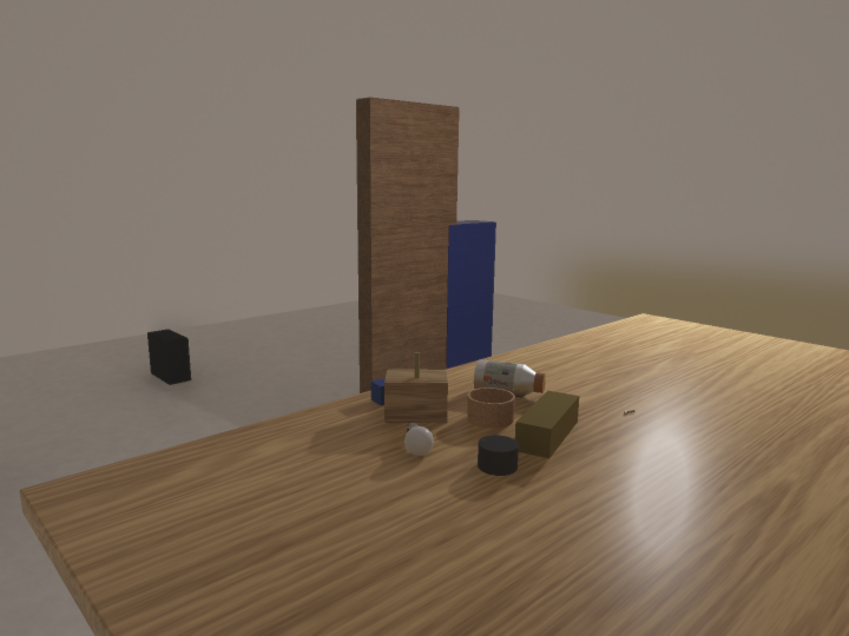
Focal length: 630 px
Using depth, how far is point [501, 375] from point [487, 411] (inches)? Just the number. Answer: 4.7
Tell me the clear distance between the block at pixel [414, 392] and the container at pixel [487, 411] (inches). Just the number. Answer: 1.1
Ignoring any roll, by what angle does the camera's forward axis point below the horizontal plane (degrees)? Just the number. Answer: 13
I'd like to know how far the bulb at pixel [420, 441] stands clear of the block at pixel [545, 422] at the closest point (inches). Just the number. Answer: 4.0
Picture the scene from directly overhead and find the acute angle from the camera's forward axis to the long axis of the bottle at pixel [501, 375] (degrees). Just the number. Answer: 71
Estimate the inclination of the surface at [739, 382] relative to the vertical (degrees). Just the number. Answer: 90
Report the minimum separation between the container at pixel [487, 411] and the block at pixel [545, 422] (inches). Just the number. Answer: 1.3
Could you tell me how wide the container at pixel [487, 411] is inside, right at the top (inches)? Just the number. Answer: 2.3
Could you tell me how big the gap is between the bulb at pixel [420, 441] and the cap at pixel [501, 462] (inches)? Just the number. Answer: 2.2
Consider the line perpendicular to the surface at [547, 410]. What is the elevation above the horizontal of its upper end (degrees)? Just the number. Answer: 90
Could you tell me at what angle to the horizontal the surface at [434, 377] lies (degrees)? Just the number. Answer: 1
